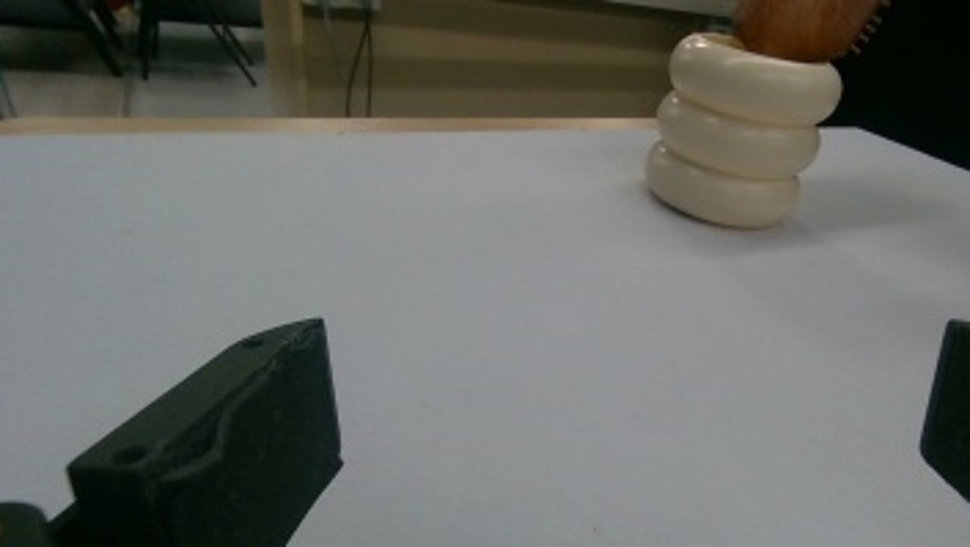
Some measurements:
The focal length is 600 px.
### How far does the camera sit from the hairbrush near (803, 31)? Tell me briefly.
34.4cm, roughly.

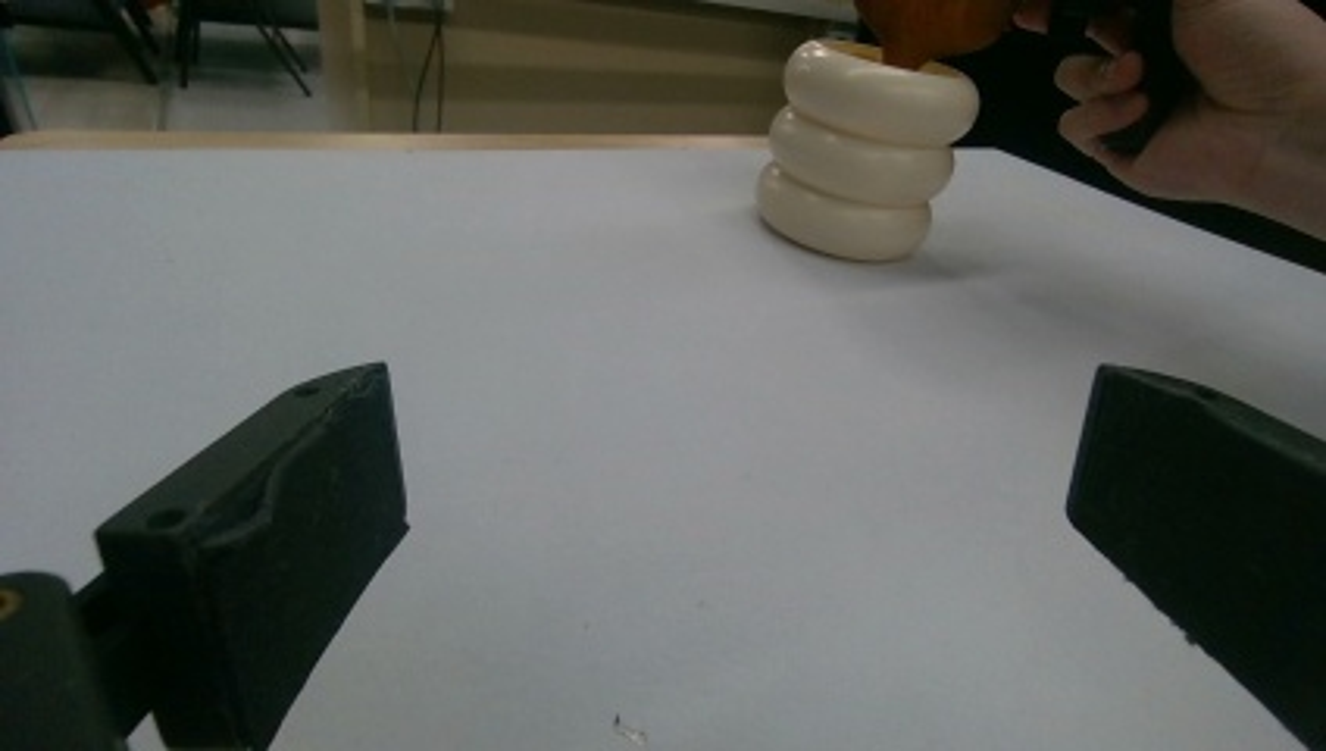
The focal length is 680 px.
### How far does the camera sit from the cream holder near (867, 126)? Tell me briefly.
33.9cm, roughly.

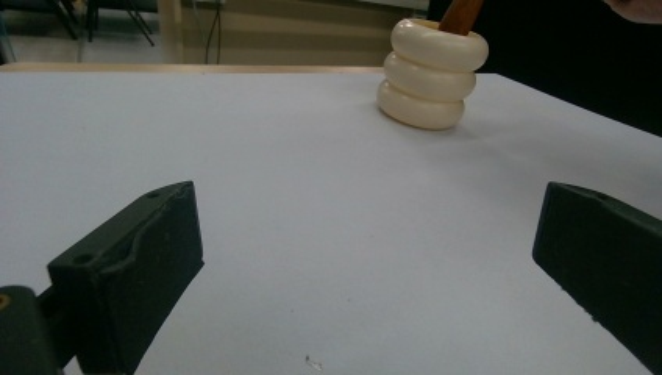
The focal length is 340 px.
### How far does the camera sit from the cream holder near (434, 58)? Tell me briefly.
33.6cm, roughly.

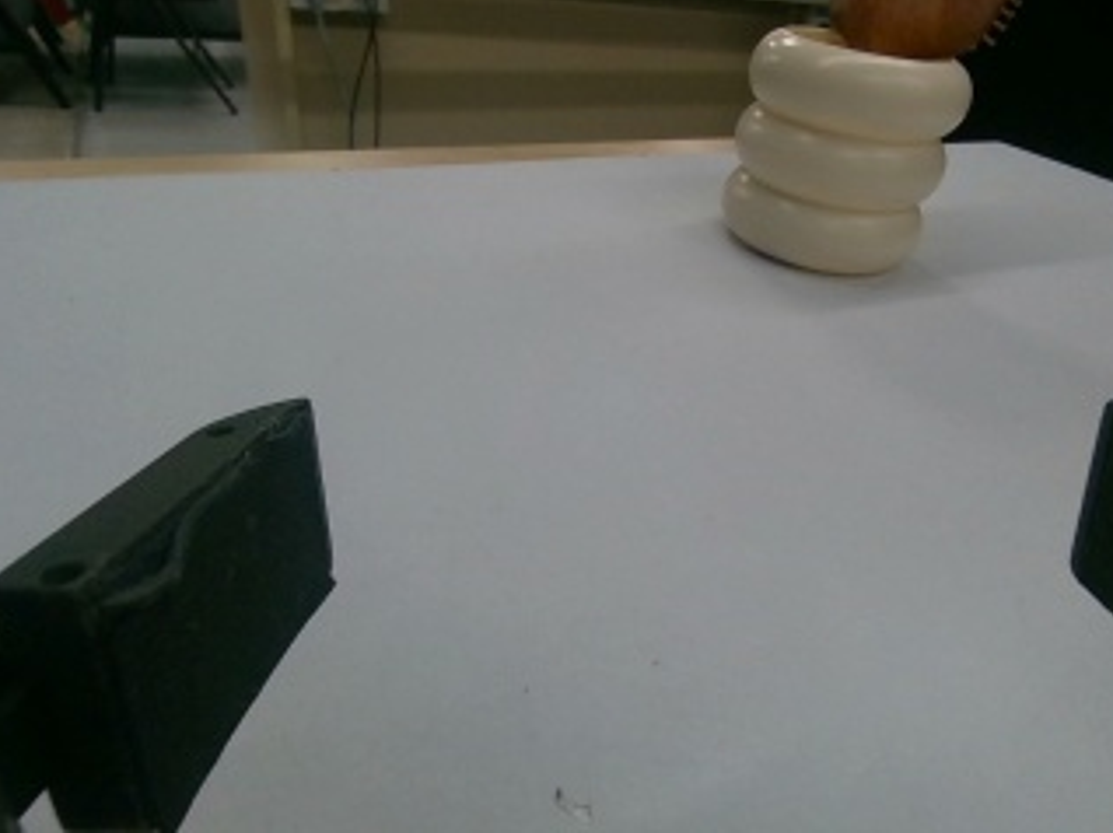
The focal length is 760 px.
### How far does the camera sit from the cream holder near (852, 113)? Tell me briefly.
33.3cm, roughly.

